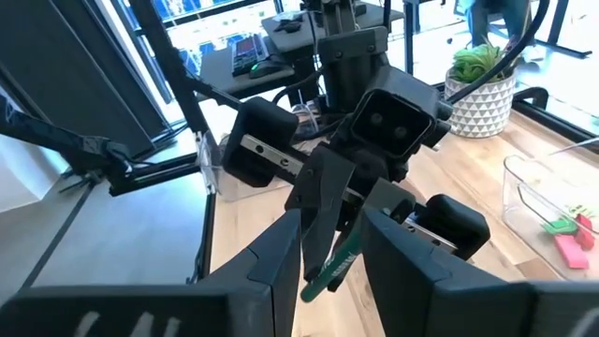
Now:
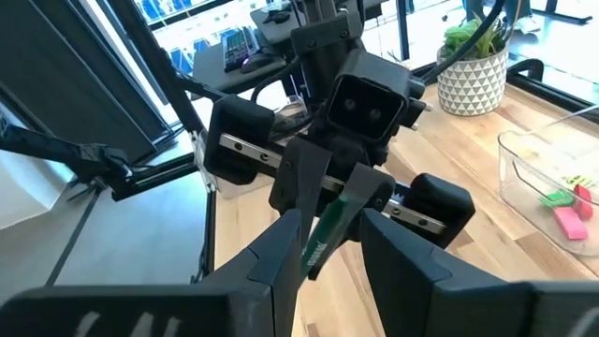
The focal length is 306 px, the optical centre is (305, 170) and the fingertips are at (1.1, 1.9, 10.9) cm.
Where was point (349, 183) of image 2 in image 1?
[370, 197]
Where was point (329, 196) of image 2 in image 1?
[348, 207]
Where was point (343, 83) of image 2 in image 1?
[374, 98]
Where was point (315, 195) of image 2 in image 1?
[337, 205]
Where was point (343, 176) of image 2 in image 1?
[363, 189]
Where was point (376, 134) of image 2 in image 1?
[399, 151]
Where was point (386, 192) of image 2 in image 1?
[405, 209]
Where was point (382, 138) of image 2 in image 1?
[403, 155]
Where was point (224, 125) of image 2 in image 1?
[248, 127]
